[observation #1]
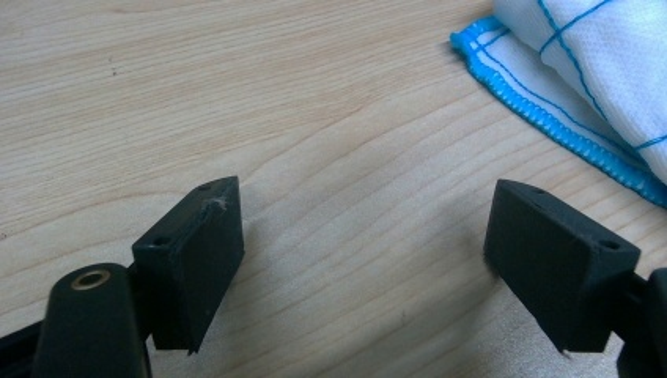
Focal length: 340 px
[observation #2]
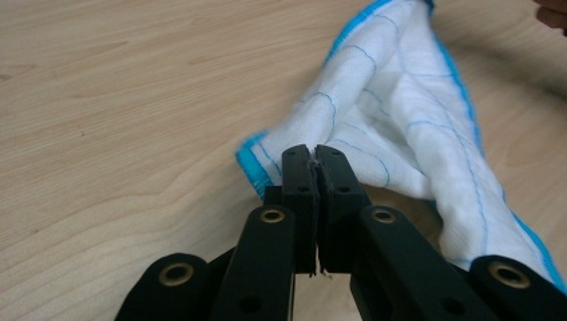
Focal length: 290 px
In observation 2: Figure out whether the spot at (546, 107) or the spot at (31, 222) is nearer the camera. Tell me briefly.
Closer: the spot at (31, 222)
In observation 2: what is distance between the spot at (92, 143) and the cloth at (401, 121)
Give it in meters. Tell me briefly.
roughly 0.200 metres
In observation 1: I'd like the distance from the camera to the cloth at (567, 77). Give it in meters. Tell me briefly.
Around 0.119 metres.
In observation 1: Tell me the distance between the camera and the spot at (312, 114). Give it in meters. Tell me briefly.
Maybe 0.124 metres.
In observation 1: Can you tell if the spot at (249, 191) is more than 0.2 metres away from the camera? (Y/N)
N.
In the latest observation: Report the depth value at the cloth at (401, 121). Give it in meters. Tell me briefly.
Maybe 0.173 metres.
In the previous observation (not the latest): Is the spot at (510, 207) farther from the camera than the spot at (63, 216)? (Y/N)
N.
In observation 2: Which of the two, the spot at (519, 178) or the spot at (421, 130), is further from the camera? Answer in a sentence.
That's the spot at (519, 178).
